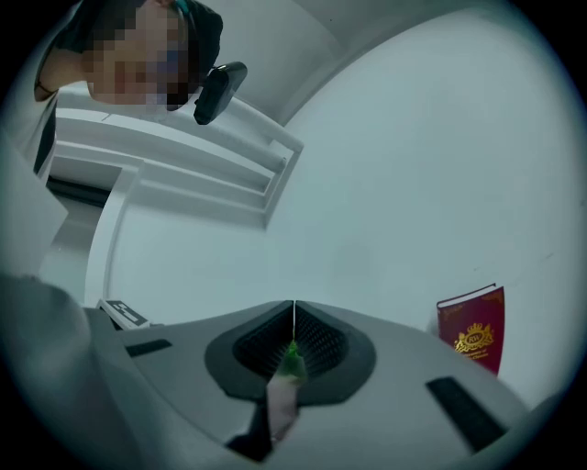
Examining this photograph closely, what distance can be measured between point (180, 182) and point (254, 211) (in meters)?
0.513

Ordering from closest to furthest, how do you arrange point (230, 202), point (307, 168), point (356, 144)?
point (356, 144), point (307, 168), point (230, 202)

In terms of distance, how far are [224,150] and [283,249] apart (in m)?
0.764

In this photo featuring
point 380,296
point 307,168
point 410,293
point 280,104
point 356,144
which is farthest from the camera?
point 280,104

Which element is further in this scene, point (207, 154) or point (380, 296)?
point (207, 154)

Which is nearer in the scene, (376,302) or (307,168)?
(376,302)

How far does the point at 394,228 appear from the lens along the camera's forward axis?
39.1 cm

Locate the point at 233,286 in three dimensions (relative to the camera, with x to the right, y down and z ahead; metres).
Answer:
(-0.335, 0.295, 0.688)

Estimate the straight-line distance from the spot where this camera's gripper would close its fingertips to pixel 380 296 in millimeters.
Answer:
431

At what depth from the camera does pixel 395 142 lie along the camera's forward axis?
1.314ft

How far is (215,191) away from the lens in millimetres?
794

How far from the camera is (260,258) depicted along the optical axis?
866 millimetres

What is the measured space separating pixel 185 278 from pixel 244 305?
33.6cm

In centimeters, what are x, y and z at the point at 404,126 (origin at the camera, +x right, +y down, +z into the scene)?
(42.0, -41.1, 37.2)

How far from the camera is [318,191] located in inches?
25.68

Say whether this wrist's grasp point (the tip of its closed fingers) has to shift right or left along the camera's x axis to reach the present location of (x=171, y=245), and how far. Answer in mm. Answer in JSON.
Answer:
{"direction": "left", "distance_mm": 591}

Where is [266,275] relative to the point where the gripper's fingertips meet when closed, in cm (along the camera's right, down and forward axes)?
(-17.6, 22.2, 74.1)

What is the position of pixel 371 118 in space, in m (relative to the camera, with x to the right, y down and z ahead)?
(0.344, -0.517, 0.478)

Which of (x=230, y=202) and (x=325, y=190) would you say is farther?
(x=230, y=202)

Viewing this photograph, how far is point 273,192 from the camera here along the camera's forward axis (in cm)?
95.0

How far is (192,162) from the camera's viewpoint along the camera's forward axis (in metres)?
0.702

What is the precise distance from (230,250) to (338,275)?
594 millimetres

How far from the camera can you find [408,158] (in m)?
0.367

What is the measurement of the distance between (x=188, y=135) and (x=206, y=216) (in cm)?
53.2

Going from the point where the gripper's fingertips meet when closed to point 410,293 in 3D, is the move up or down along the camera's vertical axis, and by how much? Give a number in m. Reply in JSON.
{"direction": "down", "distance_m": 0.127}

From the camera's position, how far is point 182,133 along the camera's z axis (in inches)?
23.52

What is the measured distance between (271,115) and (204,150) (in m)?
1.189
